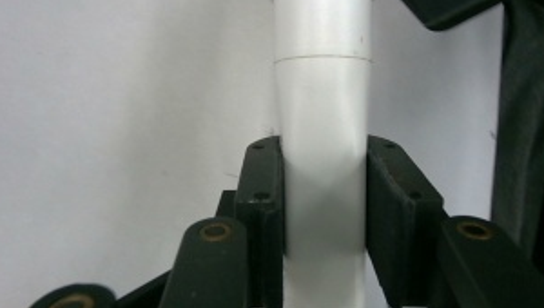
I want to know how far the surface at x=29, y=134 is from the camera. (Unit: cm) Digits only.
15.0
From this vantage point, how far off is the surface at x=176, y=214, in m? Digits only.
0.154
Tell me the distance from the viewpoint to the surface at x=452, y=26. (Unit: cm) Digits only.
11.9
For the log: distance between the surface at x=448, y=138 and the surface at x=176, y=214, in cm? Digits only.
12.5
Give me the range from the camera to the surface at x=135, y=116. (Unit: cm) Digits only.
15.7
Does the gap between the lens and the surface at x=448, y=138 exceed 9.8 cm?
yep
